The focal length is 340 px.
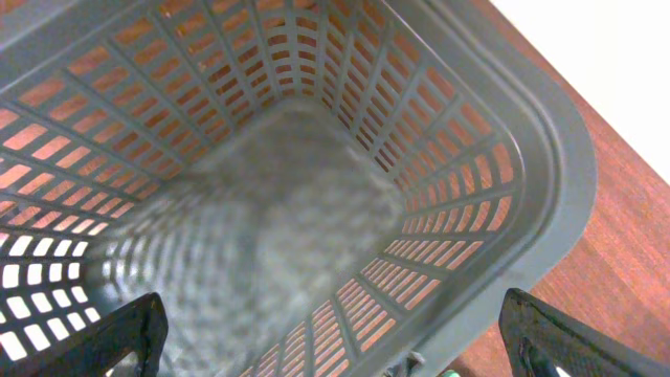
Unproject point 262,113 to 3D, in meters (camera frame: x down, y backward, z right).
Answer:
(-0.098, -0.438, -0.096)

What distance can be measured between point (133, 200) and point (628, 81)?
637 mm

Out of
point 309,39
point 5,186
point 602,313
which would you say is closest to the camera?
point 5,186

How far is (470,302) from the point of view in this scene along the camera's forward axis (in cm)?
16.8

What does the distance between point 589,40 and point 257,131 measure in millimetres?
455

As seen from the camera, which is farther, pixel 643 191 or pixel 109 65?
pixel 643 191

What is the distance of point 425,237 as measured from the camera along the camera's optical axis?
1.040 feet

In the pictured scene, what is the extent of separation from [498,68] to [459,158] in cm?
9.2

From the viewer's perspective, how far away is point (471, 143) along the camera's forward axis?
0.24 m

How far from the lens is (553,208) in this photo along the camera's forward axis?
17.6 cm

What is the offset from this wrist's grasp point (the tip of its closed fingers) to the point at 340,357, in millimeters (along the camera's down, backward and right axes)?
(71, -116, 4)

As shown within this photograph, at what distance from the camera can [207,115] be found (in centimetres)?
37.1

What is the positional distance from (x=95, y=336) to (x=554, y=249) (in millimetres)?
190

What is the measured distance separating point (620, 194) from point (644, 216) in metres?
0.04

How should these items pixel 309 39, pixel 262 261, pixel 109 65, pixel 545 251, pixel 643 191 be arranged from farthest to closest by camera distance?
pixel 643 191 > pixel 262 261 > pixel 309 39 > pixel 109 65 > pixel 545 251

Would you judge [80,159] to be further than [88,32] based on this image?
Yes

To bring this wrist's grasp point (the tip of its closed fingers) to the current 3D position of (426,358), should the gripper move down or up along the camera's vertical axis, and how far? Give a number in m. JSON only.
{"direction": "down", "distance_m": 0.047}

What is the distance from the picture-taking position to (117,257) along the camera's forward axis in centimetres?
40.7

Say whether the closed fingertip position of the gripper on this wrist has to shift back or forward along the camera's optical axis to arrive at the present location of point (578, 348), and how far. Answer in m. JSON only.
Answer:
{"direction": "back", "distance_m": 0.030}

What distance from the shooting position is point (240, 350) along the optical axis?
38.8cm

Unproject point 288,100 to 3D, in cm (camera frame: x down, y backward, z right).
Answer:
(-11.7, -44.6, -6.3)

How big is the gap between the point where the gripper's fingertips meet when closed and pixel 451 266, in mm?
142

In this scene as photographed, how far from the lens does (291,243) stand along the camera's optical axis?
415mm

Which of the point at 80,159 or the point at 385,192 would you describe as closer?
the point at 80,159

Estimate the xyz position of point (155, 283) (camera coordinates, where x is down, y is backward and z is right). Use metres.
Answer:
(0.112, -0.403, -0.216)

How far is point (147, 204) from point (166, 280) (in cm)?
9.4

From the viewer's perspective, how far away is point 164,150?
14.25 inches
